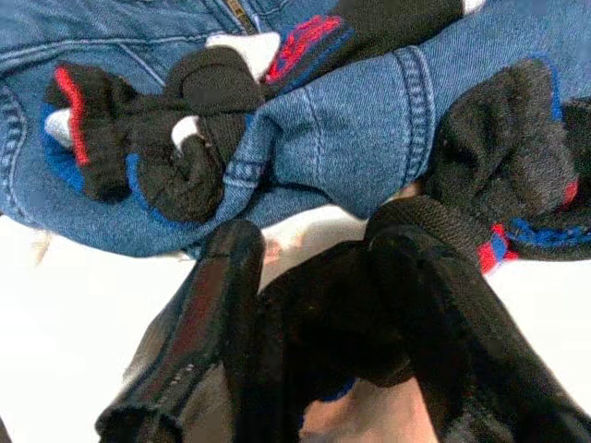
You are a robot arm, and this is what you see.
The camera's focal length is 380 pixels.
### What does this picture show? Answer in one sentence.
Dark gripper fingers reach toward a denim garment and several black socks with colored accents, all lying on a white surface.

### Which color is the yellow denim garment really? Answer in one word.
Blue

### Nearer to camera: point (49, 330), or point (86, 129)?
Of the two, point (49, 330) and point (86, 129), the one nearest the camera is point (86, 129).

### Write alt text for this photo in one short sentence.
A gripper over dark socks and denim clothing.

### Does the gap between the lens and point (355, 119) exceed 10 in?
no

### does point (123, 222) exceed 7.1 in in distance from the camera
no

